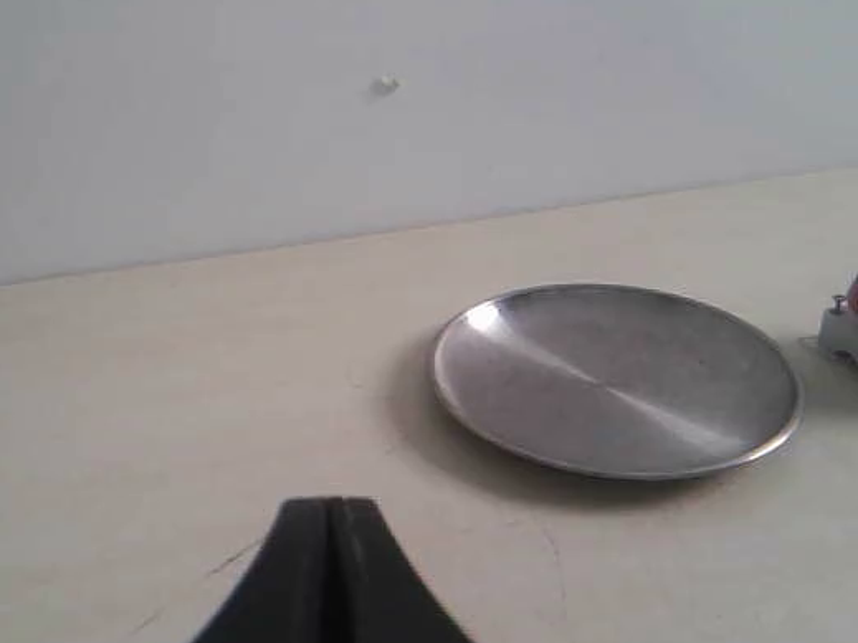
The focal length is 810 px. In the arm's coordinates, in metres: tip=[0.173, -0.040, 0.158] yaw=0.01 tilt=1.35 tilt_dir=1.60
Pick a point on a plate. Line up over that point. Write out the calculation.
Plate: pixel (619, 379)
Spot straight below the gripper: below the image
Error right in the image ≈ 0.151 m
Error up in the image ≈ 0.306 m
Image right, in the arm's axes = (cos(yaw), sin(yaw)) = (cos(0.01), sin(0.01)) = (1.000, 0.010)
Image up, in the arm's axes = (-sin(yaw), cos(yaw)) = (-0.010, 1.000)
Move = error right × image right + error up × image up = 0.151 × (1.000, 0.010) + 0.306 × (-0.010, 1.000) = (0.148, 0.308) m
Target = tip + move = (0.173, -0.040) + (0.148, 0.308) = (0.321, 0.268) m
Distance to move = √(0.148² + 0.308²) = 0.342 m
Lined up to begin with (within 0.02 m)? 0.342 ≥ 0.02, so no
